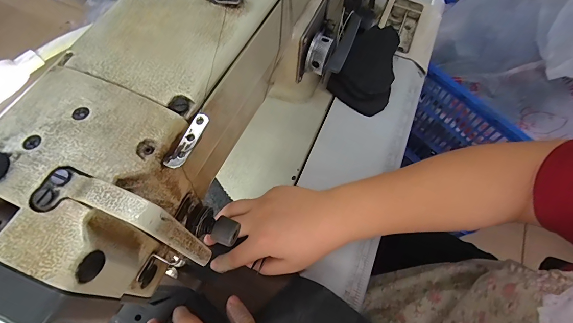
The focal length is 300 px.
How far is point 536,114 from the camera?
70.9cm

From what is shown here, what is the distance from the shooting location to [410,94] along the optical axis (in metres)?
0.468

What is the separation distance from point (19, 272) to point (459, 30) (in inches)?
34.34

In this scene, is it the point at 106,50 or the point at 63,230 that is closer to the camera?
the point at 63,230

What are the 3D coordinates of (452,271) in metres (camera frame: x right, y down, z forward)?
(0.248, 0.164, 0.454)

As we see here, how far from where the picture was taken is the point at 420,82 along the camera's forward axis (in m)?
0.484

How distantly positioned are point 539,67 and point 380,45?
532mm

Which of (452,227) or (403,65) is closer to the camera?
(452,227)

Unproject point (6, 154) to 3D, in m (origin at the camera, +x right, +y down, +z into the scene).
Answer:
(-0.122, -0.003, 0.133)

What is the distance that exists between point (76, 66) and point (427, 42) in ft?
1.736

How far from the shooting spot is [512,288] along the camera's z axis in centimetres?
29.5

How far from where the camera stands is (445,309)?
435mm

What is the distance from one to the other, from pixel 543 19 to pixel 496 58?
0.110 m

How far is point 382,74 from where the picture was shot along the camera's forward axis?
0.434 m

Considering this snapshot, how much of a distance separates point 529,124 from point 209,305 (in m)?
0.783

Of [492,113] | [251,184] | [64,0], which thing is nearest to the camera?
[251,184]

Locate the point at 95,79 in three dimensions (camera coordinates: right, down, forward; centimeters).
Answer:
(-9.6, -4.1, 15.3)

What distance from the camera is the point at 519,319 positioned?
0.876 ft

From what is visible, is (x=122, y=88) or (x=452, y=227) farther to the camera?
(x=452, y=227)

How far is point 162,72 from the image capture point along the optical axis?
15.8 cm

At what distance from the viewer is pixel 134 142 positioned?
141mm

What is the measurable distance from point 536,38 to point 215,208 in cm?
81.9

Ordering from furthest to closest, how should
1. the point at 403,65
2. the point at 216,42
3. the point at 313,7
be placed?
the point at 403,65, the point at 313,7, the point at 216,42
